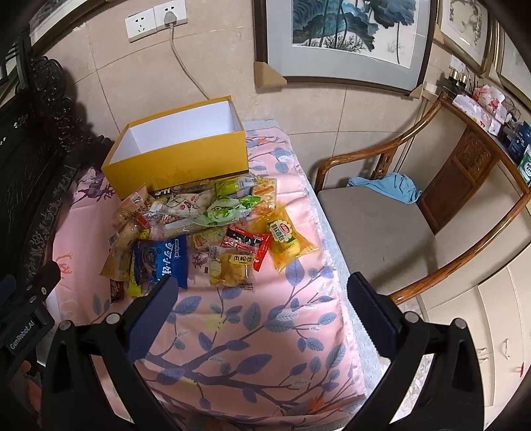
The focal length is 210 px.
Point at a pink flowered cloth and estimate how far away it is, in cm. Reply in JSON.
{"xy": [271, 355], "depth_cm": 24.5}
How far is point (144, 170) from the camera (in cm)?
36.4
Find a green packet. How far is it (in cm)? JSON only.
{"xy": [225, 210], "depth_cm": 33.8}
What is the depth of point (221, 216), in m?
0.331
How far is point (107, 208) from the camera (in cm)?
41.7
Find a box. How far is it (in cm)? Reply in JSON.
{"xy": [198, 141], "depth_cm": 35.1}
